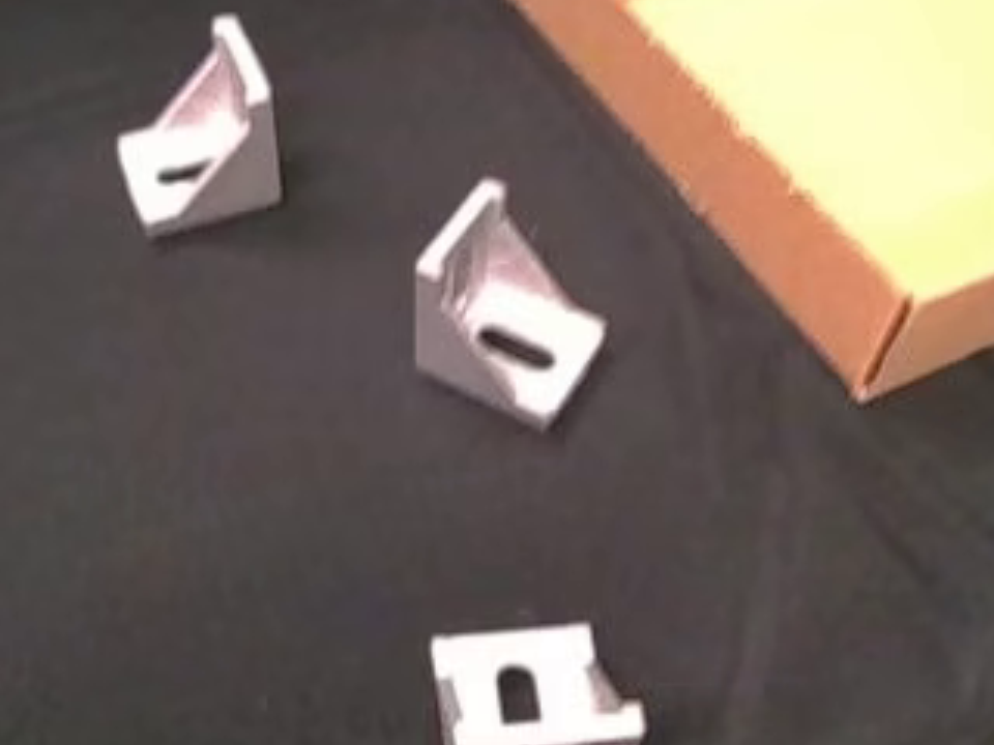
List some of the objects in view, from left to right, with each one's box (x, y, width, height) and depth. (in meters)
silver metal corner bracket: [118, 16, 165, 223]; 0.356 m
silver metal corner bracket: [413, 180, 193, 248]; 0.326 m

